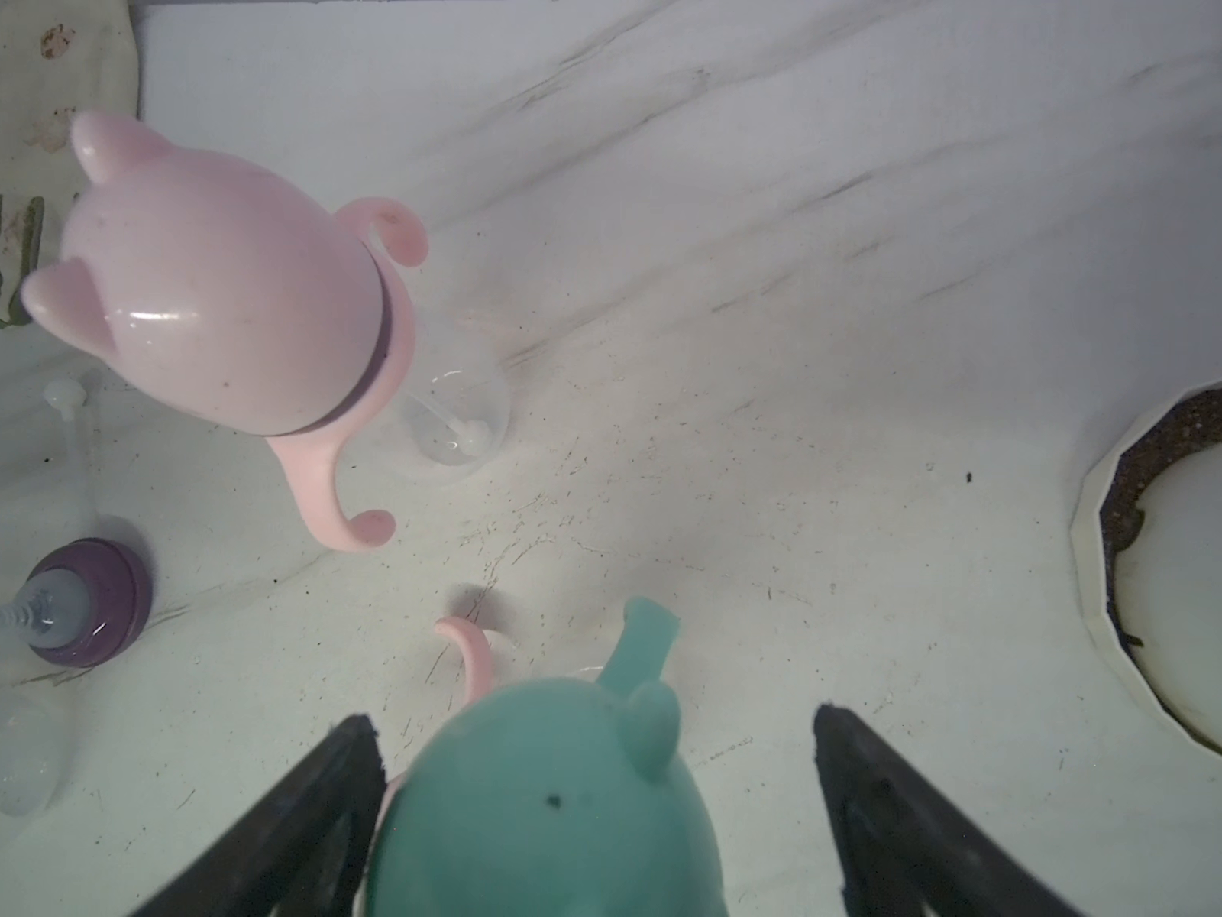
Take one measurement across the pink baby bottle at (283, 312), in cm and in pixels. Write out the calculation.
Physical size ≈ 18.8 cm
Endpoints: (76, 152), (479, 464)
Apparent size = √((479 − 76)² + (464 − 152)²) = 510 px
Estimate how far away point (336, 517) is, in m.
0.183
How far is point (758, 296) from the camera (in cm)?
27.9
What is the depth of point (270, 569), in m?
0.296
